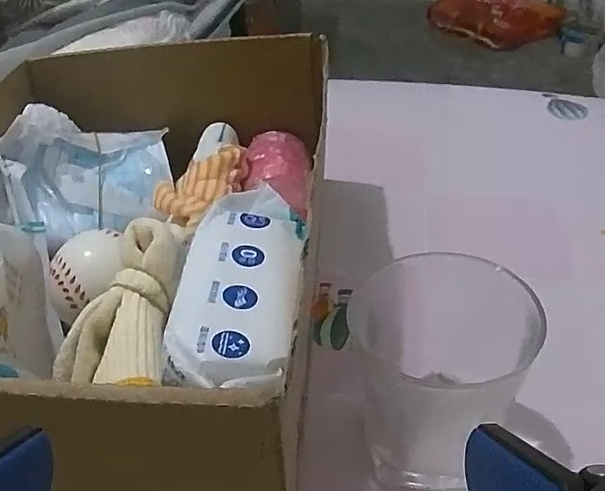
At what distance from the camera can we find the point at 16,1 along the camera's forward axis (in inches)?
28.85

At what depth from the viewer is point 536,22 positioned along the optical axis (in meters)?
2.047

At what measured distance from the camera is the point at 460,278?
0.845 feet

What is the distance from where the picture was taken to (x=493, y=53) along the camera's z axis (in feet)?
6.434

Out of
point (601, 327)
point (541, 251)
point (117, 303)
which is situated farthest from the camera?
point (541, 251)

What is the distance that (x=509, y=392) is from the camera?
214 mm

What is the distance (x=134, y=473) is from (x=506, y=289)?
154mm

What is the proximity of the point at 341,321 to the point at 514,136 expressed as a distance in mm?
258

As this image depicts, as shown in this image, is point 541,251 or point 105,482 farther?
point 541,251

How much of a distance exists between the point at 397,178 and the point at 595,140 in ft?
0.599

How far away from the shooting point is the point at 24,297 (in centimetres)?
29.0

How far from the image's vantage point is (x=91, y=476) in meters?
0.186

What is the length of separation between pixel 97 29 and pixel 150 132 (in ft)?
0.905

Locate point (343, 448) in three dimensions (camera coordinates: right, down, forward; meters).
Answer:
(0.019, 0.090, 0.279)

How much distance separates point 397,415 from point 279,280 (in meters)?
0.070

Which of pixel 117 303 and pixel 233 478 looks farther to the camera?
pixel 117 303

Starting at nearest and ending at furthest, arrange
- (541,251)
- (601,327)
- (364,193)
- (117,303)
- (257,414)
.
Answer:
(257,414), (117,303), (601,327), (541,251), (364,193)

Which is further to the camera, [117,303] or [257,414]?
[117,303]

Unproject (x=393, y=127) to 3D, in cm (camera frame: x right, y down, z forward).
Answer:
(7.6, -9.8, 52.7)

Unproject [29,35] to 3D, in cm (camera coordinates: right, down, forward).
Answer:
(-33.3, -26.5, 72.3)

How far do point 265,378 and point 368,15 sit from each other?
7.623 ft

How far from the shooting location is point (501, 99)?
0.568 meters

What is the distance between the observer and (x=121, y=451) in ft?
0.577
